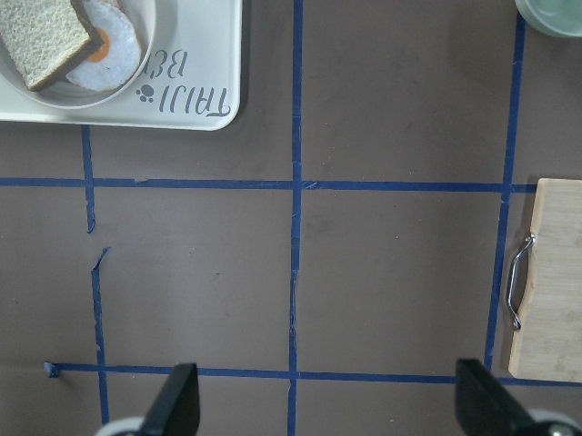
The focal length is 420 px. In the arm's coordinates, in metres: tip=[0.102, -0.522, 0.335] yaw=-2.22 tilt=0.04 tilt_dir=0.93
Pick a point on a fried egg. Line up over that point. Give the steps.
Fried egg: at (112, 65)
Going straight down, the gripper lands at: (316, 234)
Gap right in the image ≈ -0.222 m
Gap up in the image ≈ 0.197 m
Image right, in the arm's axes = (cos(yaw), sin(yaw)) = (cos(-2.22), sin(-2.22)) = (-0.605, -0.797)
Image up, in the arm's axes = (-sin(yaw), cos(yaw)) = (0.797, -0.605)
Move = gap right · image right + gap up · image up = -0.222 · (-0.605, -0.797) + 0.197 · (0.797, -0.605) = (0.291, 0.058) m
Target = tip + move = (0.102, -0.522) + (0.291, 0.058) = (0.393, -0.464) m
Length of the move = √(0.291² + 0.058²) = 0.297 m
Lined up before moving (within 0.02 m)? 0.297 ≥ 0.02, so no
